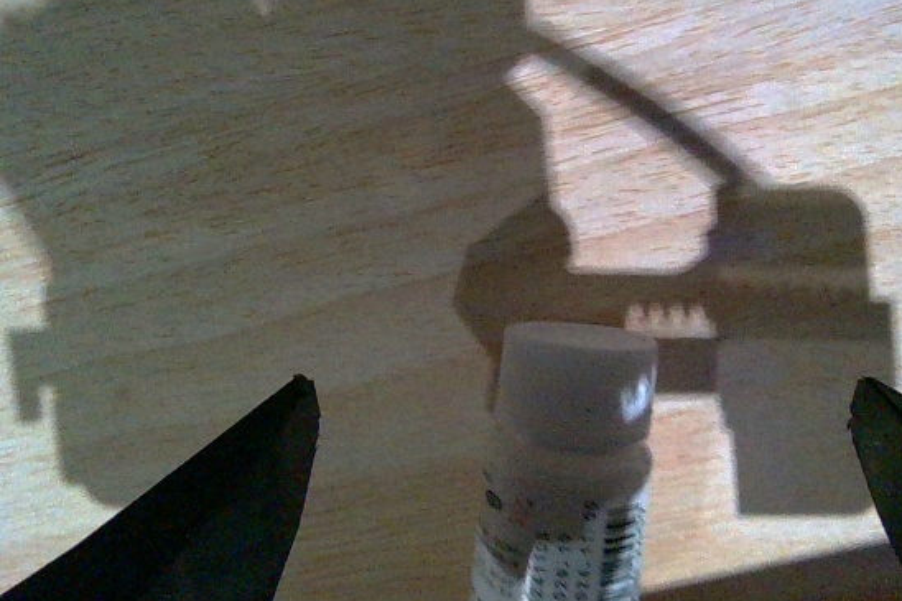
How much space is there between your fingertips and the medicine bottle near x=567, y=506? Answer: 15 mm.
